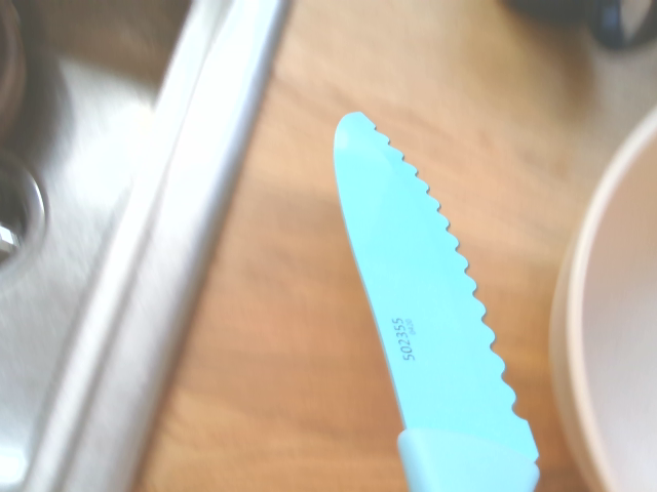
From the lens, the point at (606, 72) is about 313 mm away.
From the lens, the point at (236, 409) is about 275 mm away.
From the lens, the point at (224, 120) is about 287 mm away.
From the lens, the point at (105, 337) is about 263 mm away.
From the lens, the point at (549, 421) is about 278 mm away.
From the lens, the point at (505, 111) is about 308 mm away.
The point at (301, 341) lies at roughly 281 mm from the camera.
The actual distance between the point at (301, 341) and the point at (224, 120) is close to 108 mm.
